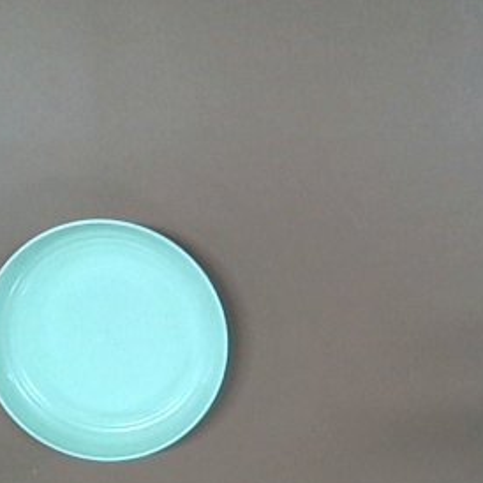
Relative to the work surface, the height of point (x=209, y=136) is zero centimetres.
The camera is fifty-five centimetres above the work surface.
